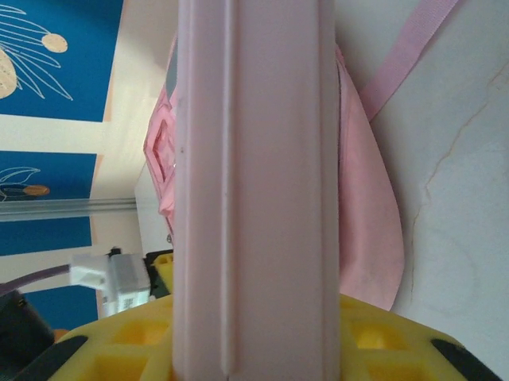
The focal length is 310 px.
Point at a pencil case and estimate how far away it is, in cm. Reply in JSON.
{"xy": [254, 159], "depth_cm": 5.4}
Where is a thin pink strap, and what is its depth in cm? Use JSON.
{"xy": [413, 48], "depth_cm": 22.5}
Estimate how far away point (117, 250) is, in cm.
26.9
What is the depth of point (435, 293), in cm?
21.5
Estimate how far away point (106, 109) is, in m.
0.657
